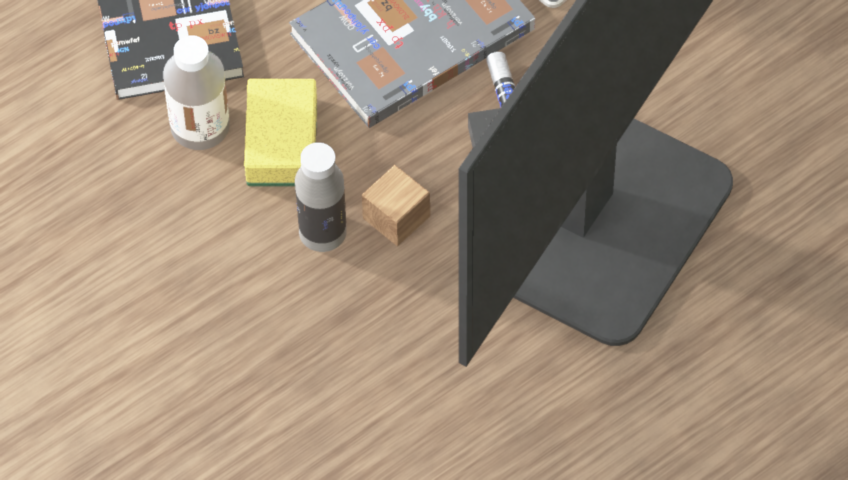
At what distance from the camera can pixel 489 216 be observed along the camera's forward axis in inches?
106.76

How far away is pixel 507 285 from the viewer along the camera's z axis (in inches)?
112.70

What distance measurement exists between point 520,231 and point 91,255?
46.2cm

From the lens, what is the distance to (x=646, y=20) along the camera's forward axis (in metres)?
2.873

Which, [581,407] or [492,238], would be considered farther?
[581,407]

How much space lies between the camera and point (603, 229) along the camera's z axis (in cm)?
307.4

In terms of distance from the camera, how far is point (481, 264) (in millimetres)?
2757

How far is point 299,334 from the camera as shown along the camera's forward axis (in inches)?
119.40

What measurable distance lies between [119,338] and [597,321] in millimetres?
428

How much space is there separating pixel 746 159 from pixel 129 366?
0.600 meters

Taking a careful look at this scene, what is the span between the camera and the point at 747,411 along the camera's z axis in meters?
2.989

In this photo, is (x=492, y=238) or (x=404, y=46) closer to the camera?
(x=492, y=238)

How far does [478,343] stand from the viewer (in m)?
2.864

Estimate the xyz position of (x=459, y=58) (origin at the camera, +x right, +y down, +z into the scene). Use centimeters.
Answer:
(3.3, -16.9, 316.0)

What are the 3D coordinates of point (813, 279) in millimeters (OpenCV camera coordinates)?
(352, 36, 3057)

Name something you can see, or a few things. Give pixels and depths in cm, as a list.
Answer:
- battery (500, 75): 315.1 cm

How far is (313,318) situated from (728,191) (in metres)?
0.398

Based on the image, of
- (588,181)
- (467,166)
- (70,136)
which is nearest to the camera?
(467,166)
